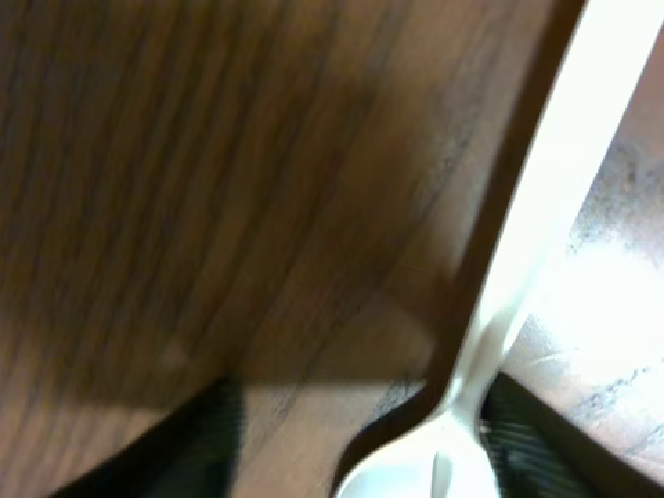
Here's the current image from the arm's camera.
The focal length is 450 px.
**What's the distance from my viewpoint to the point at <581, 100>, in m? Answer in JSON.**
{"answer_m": 0.071}

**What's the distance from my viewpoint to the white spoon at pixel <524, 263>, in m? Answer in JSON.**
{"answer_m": 0.082}

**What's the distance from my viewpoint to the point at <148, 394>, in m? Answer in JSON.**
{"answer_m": 0.100}

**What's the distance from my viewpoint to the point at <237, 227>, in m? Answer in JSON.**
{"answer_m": 0.085}

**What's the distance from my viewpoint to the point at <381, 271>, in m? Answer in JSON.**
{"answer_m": 0.086}

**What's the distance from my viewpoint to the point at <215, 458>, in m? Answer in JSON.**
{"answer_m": 0.084}

